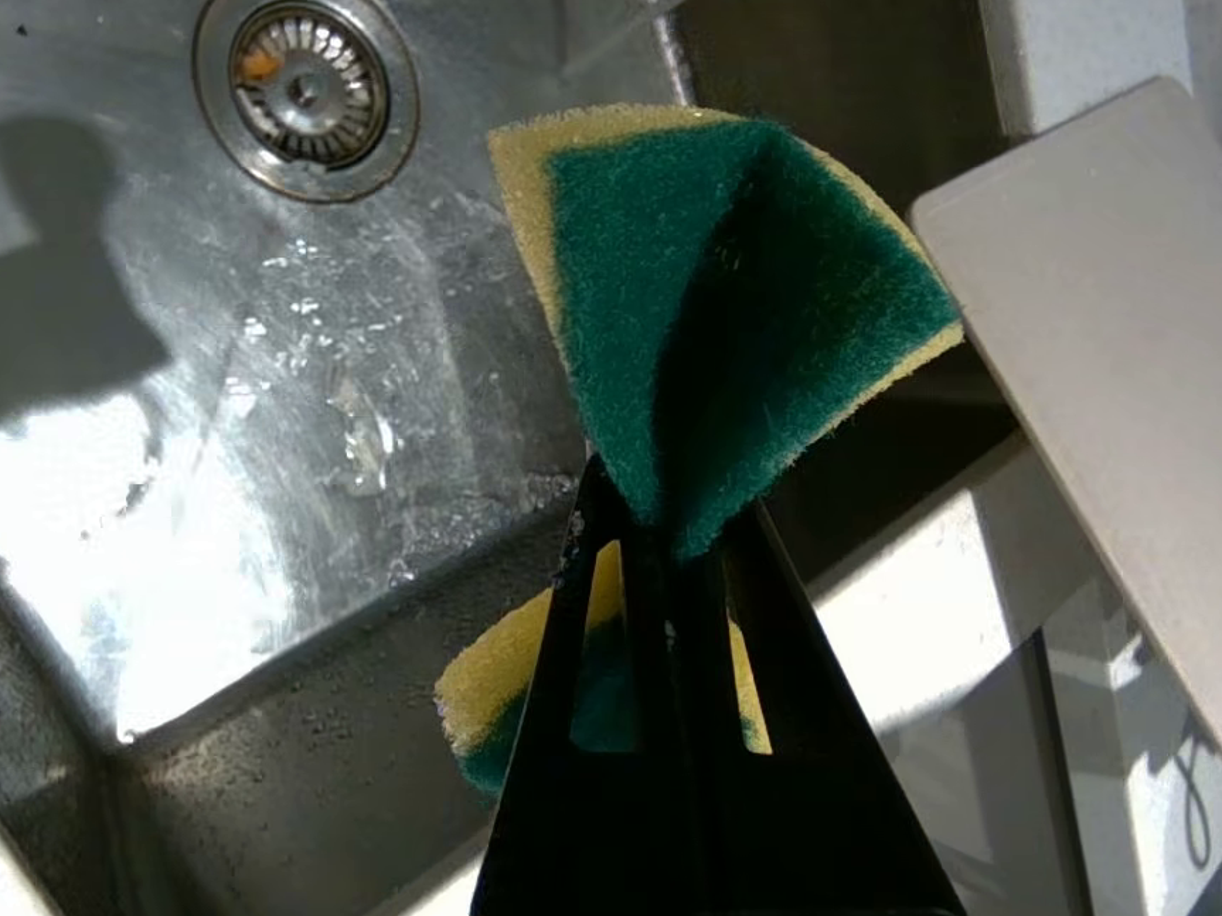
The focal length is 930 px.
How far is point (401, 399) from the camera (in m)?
0.51
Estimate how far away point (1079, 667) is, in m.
0.56
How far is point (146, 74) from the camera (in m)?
0.43
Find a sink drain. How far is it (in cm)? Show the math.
Position in the image: (305, 75)
Opposite edges: (200, 93), (415, 93)
Size in the image = 415 - 200 = 215 px
True size: about 11.1 cm
Distance = focal length * true size / size in the image = 930 * 11.1 / 215 = 48.0 cm
